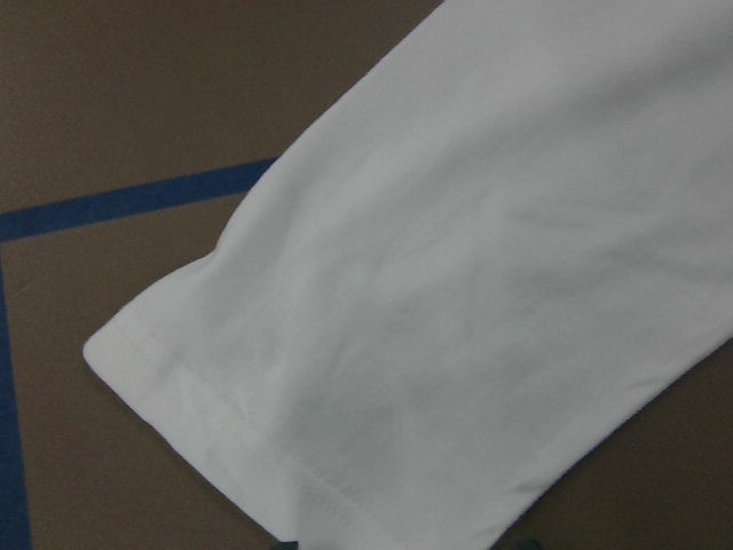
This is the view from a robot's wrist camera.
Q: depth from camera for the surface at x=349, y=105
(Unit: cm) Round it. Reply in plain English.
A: The distance from the camera to the surface at x=349, y=105 is 19cm.
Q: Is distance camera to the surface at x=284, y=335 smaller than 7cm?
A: No.
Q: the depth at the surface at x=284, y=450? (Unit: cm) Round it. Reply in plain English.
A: From the lens, the surface at x=284, y=450 is about 16cm away.
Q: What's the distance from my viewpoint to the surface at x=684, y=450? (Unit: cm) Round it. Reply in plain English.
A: The camera sees the surface at x=684, y=450 at a depth of 17cm.
